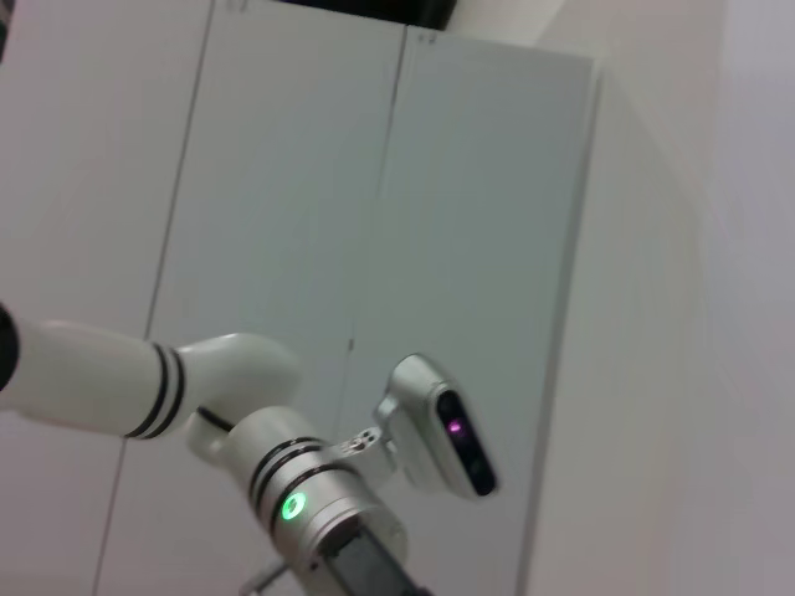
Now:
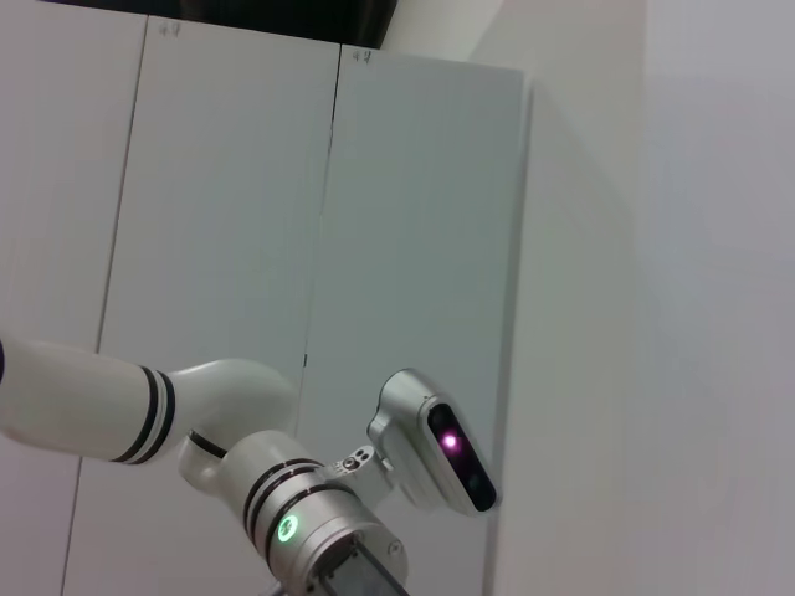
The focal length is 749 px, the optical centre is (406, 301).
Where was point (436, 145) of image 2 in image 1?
[498, 132]
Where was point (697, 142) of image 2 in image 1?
[777, 137]
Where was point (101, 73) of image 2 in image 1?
[167, 49]
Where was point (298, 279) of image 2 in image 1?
[352, 263]
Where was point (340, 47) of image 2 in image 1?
[406, 28]
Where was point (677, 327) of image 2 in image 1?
[745, 331]
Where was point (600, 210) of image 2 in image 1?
[667, 205]
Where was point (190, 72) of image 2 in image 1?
[254, 50]
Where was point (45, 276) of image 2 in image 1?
[106, 247]
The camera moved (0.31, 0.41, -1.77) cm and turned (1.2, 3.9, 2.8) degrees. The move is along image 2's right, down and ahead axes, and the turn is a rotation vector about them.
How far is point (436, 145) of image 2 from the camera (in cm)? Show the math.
In image 1: (498, 132)
Lens distortion: small
Corrected for the turn = (498, 132) rotated by (-1.2, -3.9, -2.8) degrees = (438, 146)
Parallax in x = 438 - 436 = 2 px, too small to triangulate
Depth ~ 149.8 cm
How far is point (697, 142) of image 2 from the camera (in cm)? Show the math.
In image 1: (777, 137)
Lens distortion: small
Corrected for the turn = (777, 137) rotated by (-1.2, -3.9, -2.8) degrees = (706, 142)
Parallax in x = 706 - 697 = 9 px, too small to triangulate
Depth ~ 88.3 cm
